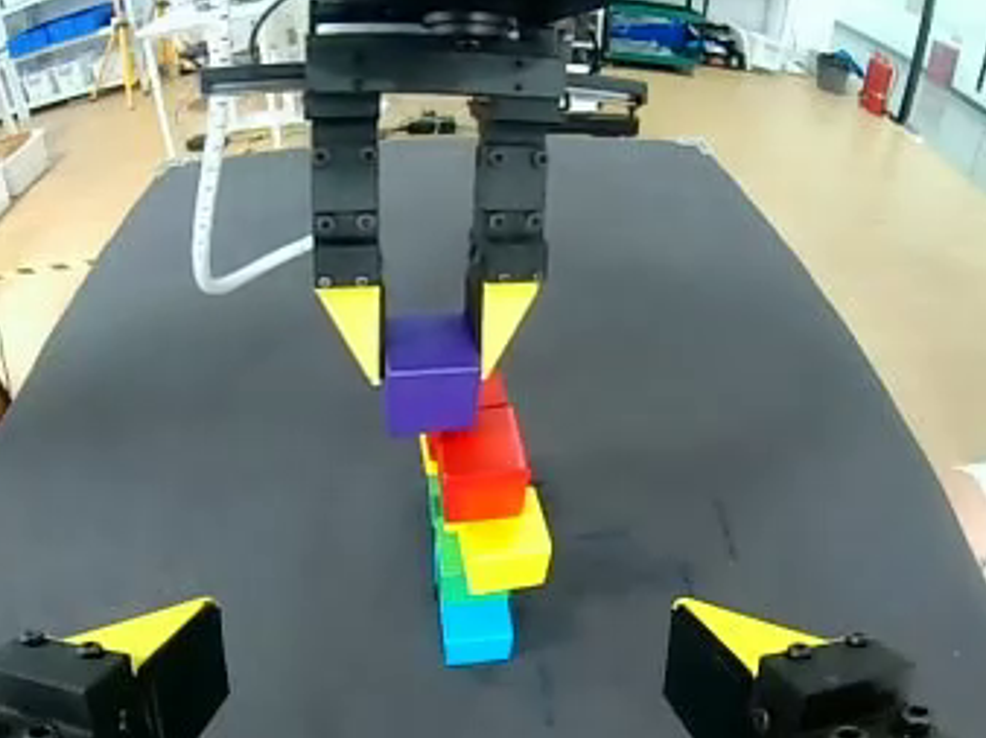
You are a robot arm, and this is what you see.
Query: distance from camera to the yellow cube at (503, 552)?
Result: 22.1 centimeters
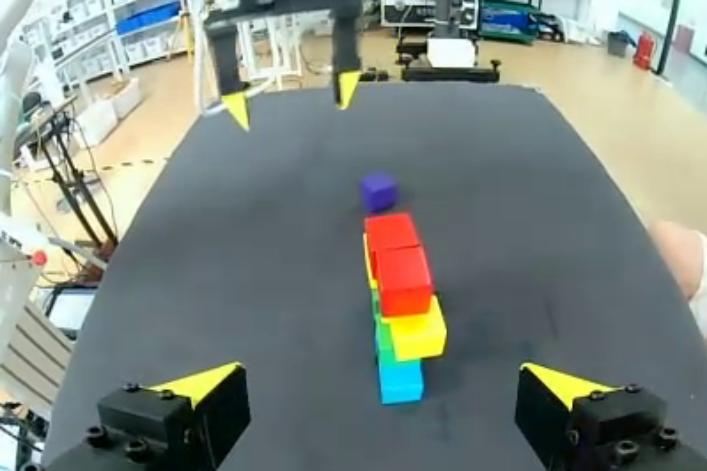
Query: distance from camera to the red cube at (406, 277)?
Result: 21.5 centimeters
